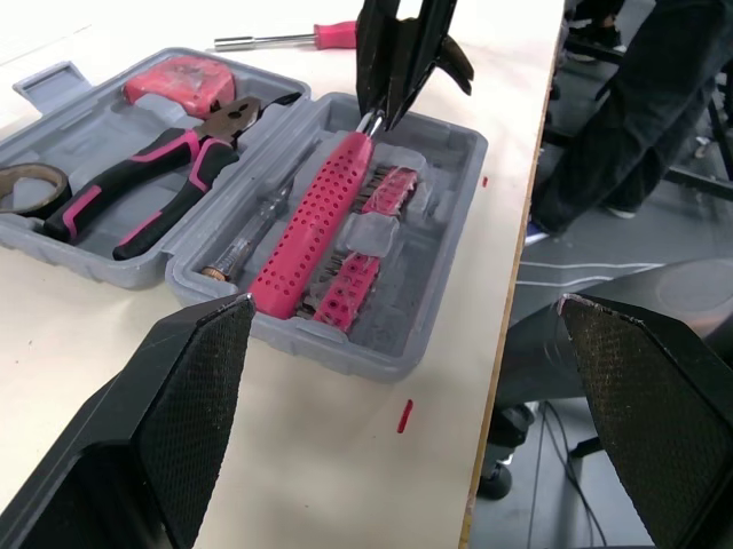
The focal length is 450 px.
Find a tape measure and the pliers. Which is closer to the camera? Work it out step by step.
Tape measure: at (176, 86), depth ≈ 30.3 cm
Pliers: at (124, 176), depth ≈ 24.4 cm
Comparison: 24.4 < 30.3
Closer: pliers
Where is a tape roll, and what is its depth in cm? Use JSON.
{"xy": [29, 184], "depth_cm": 23.8}
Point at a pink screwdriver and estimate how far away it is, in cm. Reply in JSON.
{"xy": [286, 38], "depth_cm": 40.7}
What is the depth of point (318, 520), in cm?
15.9
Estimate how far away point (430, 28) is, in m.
0.208
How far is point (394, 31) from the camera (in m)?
0.221
